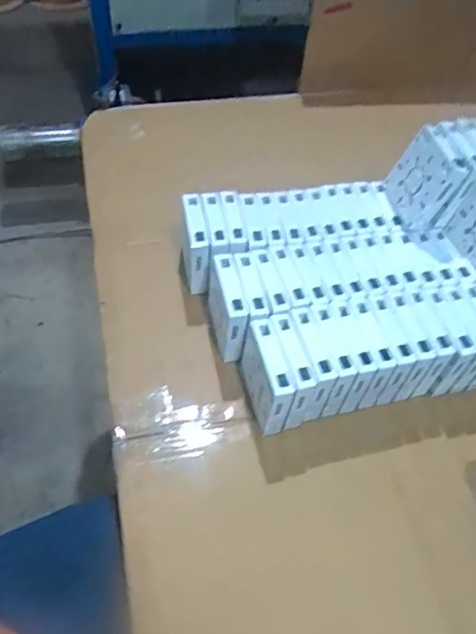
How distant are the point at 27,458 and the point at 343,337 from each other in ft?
3.35

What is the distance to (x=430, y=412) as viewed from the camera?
586mm

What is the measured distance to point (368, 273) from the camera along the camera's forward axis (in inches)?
23.19

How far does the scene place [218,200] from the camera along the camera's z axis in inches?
25.19

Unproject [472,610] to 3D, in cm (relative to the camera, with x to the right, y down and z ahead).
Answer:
(22.6, 28.2, 53.3)

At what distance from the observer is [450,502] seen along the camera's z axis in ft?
1.81

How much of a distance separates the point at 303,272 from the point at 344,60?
54.2 cm

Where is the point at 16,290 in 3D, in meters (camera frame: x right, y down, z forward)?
(-0.677, -0.082, 1.642)

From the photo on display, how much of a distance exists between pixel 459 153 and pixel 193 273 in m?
0.32

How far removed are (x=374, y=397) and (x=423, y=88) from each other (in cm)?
68.0

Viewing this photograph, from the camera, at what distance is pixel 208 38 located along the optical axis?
1.61 meters

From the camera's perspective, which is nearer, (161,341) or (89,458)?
(161,341)

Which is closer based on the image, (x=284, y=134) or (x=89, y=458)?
(x=284, y=134)

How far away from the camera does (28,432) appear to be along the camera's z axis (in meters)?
1.33

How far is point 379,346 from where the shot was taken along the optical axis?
53.5 centimetres

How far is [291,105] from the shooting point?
0.91 m

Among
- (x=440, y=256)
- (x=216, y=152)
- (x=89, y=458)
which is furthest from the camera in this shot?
(x=89, y=458)

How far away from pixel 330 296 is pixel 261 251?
0.09m

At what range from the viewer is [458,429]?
0.57m

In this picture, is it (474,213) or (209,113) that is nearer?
(474,213)

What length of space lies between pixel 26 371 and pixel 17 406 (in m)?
0.10

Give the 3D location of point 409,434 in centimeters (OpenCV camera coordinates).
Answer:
(17.9, 12.2, 57.1)

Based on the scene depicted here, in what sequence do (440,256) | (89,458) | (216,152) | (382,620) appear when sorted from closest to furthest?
(382,620) < (440,256) < (216,152) < (89,458)
